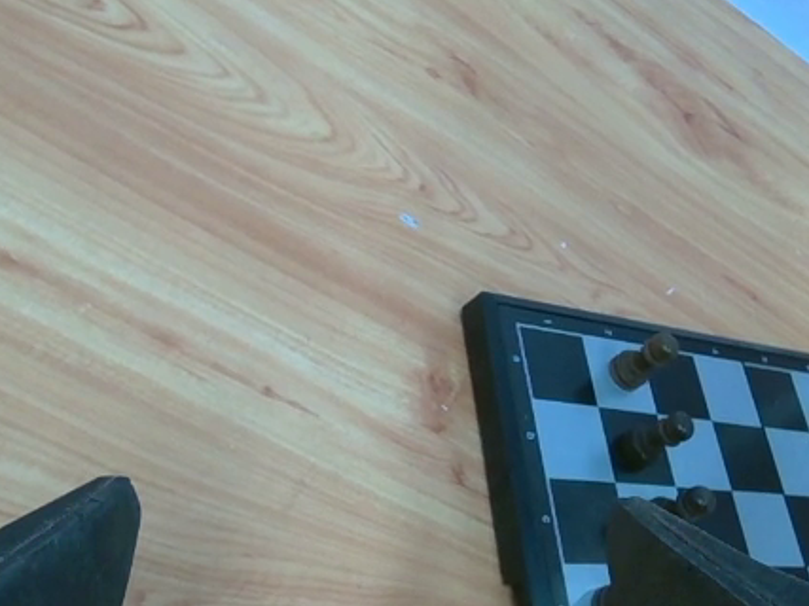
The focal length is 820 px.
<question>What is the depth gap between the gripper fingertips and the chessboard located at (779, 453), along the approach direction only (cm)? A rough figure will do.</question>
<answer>14 cm</answer>
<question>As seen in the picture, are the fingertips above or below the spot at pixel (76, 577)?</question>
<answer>above</answer>
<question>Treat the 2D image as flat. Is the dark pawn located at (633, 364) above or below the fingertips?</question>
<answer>above</answer>
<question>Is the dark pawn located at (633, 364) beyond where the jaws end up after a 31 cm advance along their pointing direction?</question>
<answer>no</answer>
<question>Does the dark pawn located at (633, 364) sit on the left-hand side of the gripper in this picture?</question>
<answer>no</answer>
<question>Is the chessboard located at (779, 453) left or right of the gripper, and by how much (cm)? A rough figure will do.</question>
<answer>18 cm to the right</answer>
